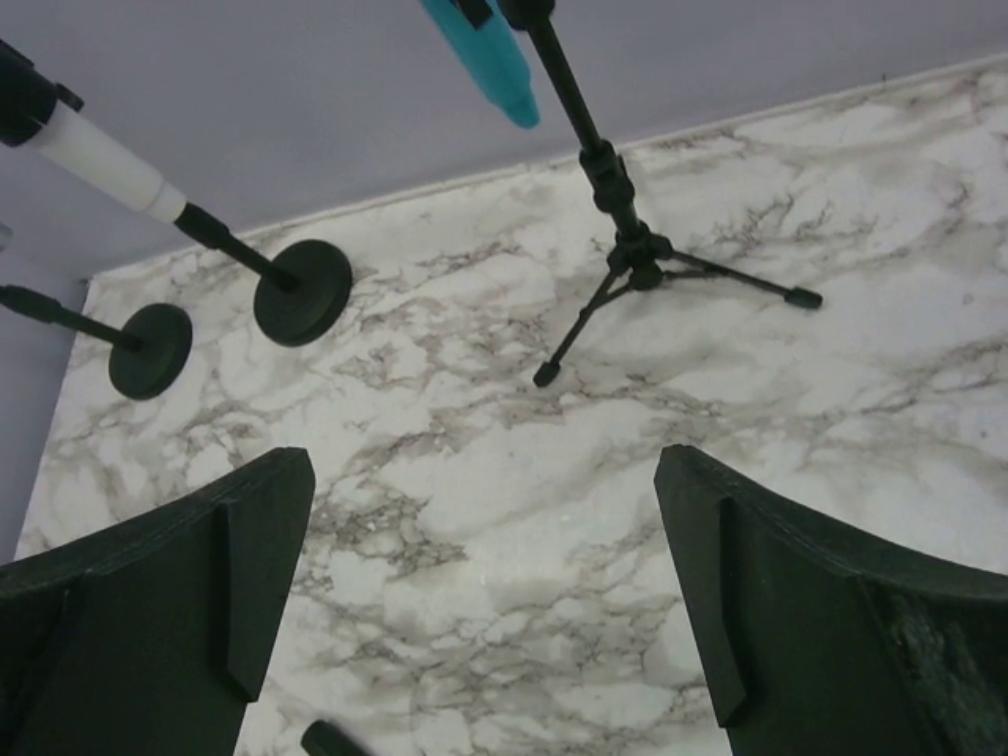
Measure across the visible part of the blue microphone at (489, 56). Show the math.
Actual size ≈ 3.0 cm
Edge pixels: (469, 70), (514, 39)
Size in pixels = sqrt((514 - 469)^2 + (70 - 39)^2) = 55 px
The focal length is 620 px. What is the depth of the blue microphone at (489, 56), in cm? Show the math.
Depth = focal length * actual size / size in pixels = 620 * 3.0 / 55 = 33.8 cm
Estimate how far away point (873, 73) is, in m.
0.44
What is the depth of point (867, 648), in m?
0.06
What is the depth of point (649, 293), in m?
0.46
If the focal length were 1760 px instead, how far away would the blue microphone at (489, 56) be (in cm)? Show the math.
Depth = focal length * actual size / size in pixels = 1760 * 3.0 / 55 = 96.0 cm
